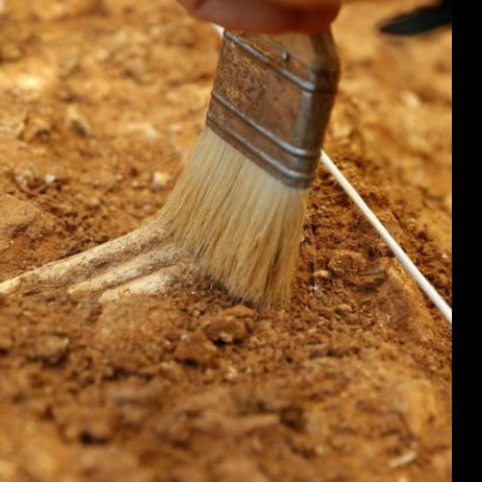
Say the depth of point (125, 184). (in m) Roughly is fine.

The depth is 0.64 meters.

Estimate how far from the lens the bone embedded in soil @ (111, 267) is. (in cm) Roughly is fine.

53 centimeters or so.

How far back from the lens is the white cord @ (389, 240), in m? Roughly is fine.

Estimated at 0.52 meters.

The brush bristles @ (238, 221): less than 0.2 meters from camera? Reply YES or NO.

NO

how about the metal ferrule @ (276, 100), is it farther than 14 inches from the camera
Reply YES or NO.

YES

